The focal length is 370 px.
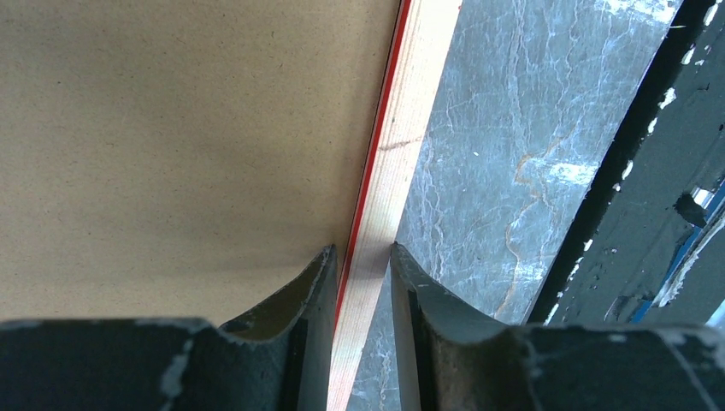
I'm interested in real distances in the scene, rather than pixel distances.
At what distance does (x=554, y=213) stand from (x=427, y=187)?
0.220 ft

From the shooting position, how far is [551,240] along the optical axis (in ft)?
0.603

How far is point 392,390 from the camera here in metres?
0.217

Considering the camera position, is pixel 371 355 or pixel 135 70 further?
pixel 371 355

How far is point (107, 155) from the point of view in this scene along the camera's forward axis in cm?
12.1

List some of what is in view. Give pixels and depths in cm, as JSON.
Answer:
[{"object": "pale wooden rail", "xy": [402, 128], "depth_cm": 13.6}]

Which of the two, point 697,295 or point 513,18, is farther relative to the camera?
point 697,295

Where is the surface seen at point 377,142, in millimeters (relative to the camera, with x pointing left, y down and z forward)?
(-3, -24, 135)

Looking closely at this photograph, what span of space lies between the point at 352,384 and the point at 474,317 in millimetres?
138

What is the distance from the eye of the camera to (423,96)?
0.133 metres

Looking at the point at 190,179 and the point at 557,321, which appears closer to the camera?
the point at 190,179

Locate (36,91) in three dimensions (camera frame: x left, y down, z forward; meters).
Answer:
(0.099, -0.034, 0.109)

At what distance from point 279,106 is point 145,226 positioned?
68 mm

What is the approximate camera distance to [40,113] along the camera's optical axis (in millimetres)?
112

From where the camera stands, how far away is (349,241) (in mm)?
155

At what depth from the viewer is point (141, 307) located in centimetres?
15.4

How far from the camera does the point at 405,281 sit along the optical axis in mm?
103

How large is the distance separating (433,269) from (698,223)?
0.141m
